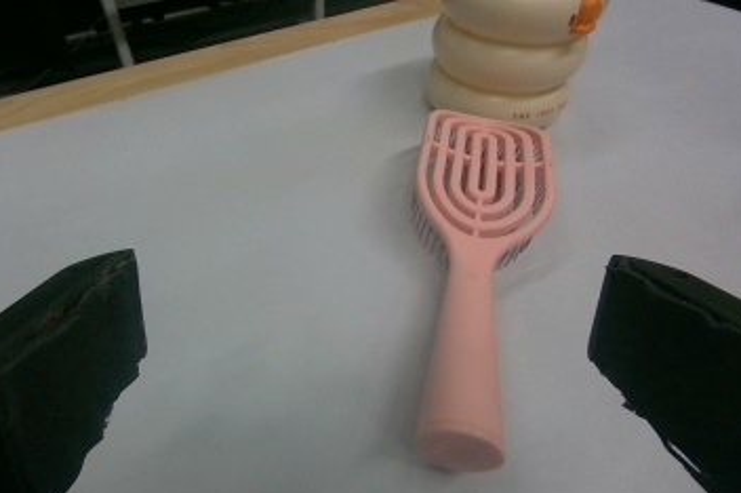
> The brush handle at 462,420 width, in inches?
1.0 in
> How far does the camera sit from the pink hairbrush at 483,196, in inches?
9.3 in
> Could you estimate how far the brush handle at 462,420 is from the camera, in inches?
6.0 in
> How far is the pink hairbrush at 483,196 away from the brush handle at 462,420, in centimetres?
12.5 cm
